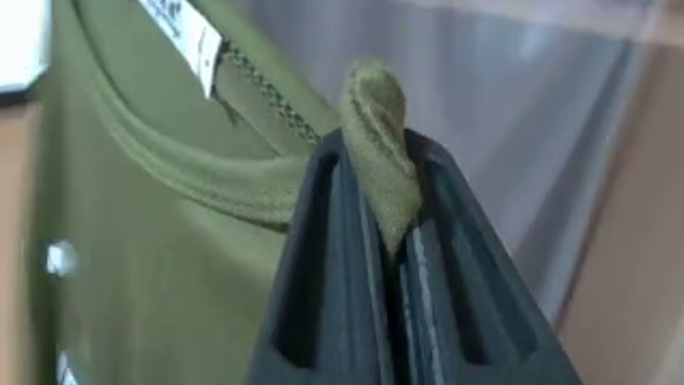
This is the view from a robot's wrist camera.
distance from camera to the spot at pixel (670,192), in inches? I'd estimate 21.3 in.
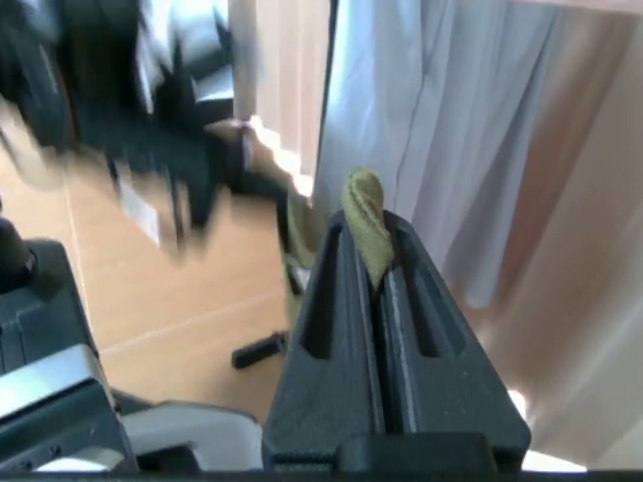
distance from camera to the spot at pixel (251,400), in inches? I'd estimate 36.2 in.
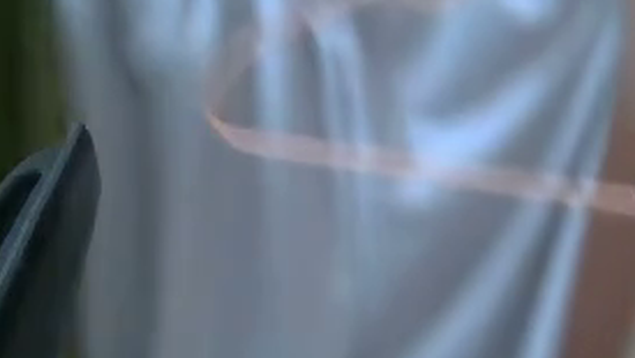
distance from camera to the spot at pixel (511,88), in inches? I'd estimate 21.1 in.
